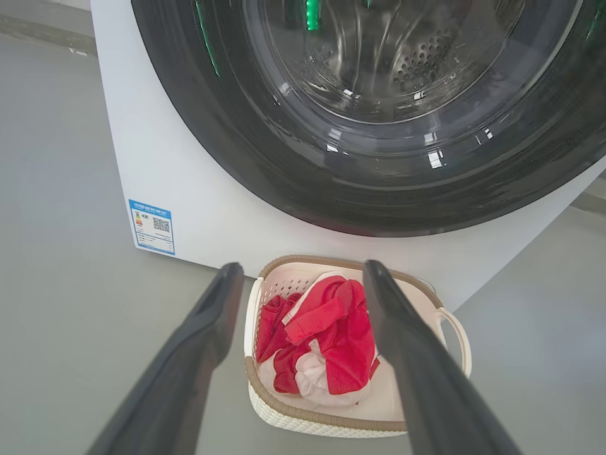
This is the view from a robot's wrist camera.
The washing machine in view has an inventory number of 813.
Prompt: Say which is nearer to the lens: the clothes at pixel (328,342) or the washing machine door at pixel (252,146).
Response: Out of the clothes at pixel (328,342) and the washing machine door at pixel (252,146), closest to the camera is the washing machine door.

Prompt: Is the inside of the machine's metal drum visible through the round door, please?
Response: Yes, part of the metal drum can be seen through the round door.

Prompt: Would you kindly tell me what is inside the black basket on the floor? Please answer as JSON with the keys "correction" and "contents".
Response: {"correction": "The basket is cream-coloured with a brown rim, not black.", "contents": "red and white fabric items"}

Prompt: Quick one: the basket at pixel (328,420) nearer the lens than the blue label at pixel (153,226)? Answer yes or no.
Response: Yes.

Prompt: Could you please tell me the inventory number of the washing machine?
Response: Inventory number 813.

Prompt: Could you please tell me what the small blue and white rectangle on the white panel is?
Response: It is a label stuck on the front of the washing machine.

